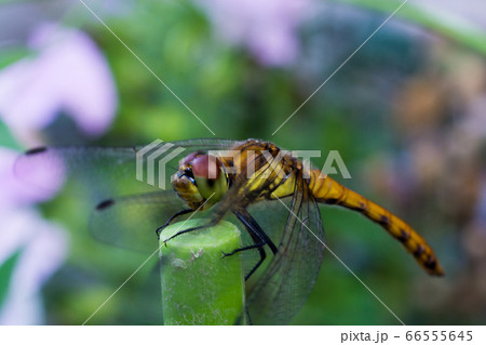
Along its longest axis, how long is the dragonfly at column 219, row 197?
Options: 12.3 cm | 5.8 cm | 2.7 cm | 25.9 cm
5.8 cm
What's the depth to the dragonfly at column 219, row 197?
Options: 26.0 cm | 16.7 cm | 10.7 cm
10.7 cm
